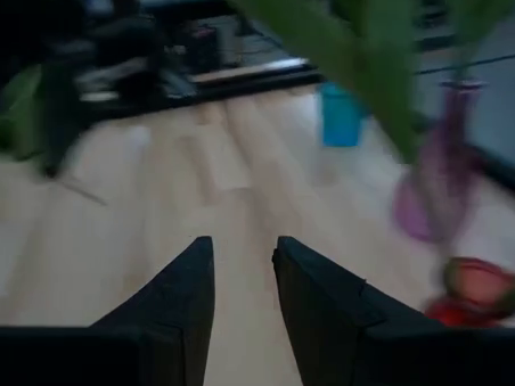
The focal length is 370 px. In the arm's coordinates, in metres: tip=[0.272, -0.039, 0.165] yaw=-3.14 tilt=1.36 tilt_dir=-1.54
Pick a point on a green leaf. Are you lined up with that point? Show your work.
Green leaf: pixel (23, 147)
Where the gripper would land, going straight down: below the image
Offset right in the image: about -0.121 m
Offset up in the image: about 0.107 m
Image right, in the arm's axes = (cos(yaw), sin(yaw)) = (cos(-3.14), sin(-3.14)) = (-1.000, -0.002)
Image up, in the arm's axes = (-sin(yaw), cos(yaw)) = (0.002, -1.000)
Move = offset right * image right + offset up * image up = -0.121 * (-1.000, -0.002) + 0.107 * (0.002, -1.000) = (0.121, -0.107) m
New position = tip + move = (0.272, -0.039) + (0.121, -0.107) = (0.393, -0.146) m
Length of the move = sqrt(0.121^2 + (-0.107)^2) = 0.162 m
Lined up (within 0.02 m)? 0.162 >= 0.02, so no
